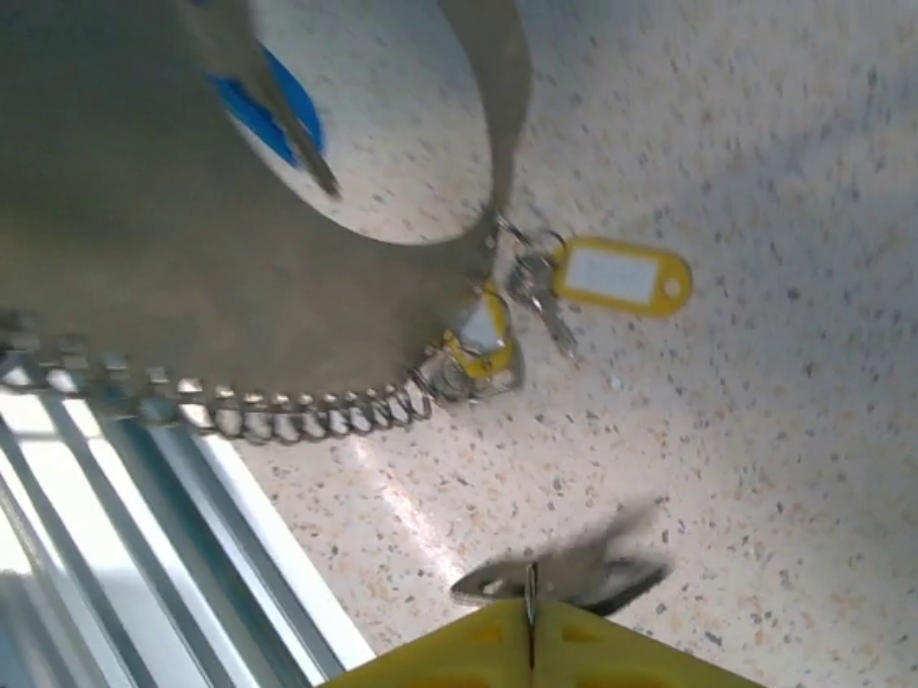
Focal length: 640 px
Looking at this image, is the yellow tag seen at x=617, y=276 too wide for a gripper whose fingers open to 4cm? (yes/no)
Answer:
No.
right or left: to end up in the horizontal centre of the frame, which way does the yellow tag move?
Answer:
Left.
